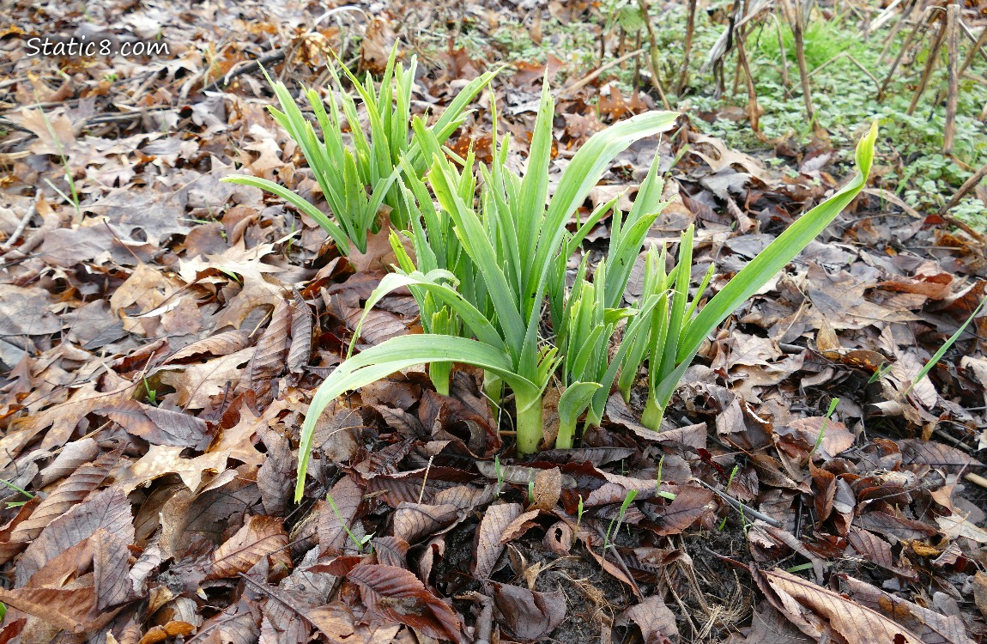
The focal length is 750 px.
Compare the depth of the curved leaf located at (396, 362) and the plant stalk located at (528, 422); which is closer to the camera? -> the curved leaf
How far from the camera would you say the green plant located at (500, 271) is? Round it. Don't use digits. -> forty-eight centimetres
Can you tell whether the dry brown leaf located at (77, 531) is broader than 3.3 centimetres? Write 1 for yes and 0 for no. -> 1
